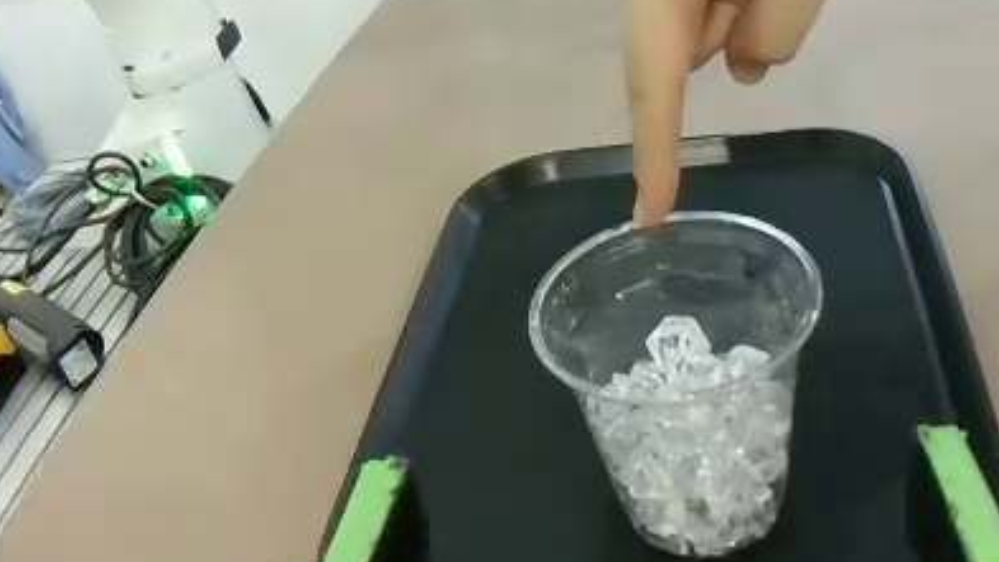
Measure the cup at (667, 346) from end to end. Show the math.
Real span ≈ 11.3 cm
Opposite edges: (632, 523), (694, 211)
Span in the image = √((694 − 632)² + (523 − 211)²) = 318 px
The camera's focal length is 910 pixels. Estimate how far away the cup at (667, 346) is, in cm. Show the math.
Distance = focal length × real span / span in the image = 910 × 11.3 / 318 = 32.3 cm
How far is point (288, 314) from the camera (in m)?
0.49
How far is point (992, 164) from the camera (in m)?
0.50
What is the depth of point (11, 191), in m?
2.02
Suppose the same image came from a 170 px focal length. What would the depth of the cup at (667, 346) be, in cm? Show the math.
Distance = focal length × real span / span in the image = 170 × 11.3 / 318 = 6.0 cm
